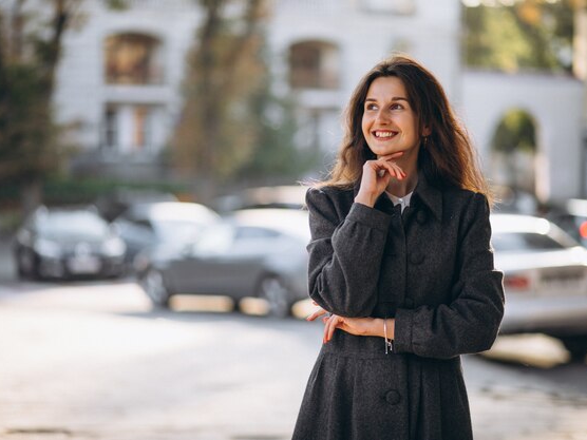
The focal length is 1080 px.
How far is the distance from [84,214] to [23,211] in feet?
36.9

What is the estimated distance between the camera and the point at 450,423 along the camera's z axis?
10.6ft

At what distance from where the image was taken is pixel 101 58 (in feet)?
160

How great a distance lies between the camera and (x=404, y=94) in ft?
11.0

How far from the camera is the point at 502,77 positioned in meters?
49.9

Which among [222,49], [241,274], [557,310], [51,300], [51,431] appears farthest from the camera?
[222,49]

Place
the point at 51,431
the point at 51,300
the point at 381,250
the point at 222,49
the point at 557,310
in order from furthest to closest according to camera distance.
the point at 222,49
the point at 51,300
the point at 557,310
the point at 51,431
the point at 381,250

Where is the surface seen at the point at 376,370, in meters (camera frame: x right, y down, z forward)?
(0.25, 0.45, 3.23)

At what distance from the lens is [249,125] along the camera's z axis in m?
43.4

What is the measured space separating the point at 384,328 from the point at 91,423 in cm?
480

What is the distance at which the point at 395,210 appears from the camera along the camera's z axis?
3.32 m

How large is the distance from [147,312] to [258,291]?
79.5 inches

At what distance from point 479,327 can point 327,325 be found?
459mm

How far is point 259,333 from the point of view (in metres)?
13.0

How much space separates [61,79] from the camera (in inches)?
1874

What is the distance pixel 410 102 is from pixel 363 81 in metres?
0.17

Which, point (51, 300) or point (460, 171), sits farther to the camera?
point (51, 300)

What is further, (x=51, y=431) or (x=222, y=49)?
(x=222, y=49)

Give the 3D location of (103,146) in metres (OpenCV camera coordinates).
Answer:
(-8.66, -3.38, 49.45)

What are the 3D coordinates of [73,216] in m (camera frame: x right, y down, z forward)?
(-4.91, -0.07, 24.12)

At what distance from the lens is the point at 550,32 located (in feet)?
192

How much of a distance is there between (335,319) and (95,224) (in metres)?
21.1
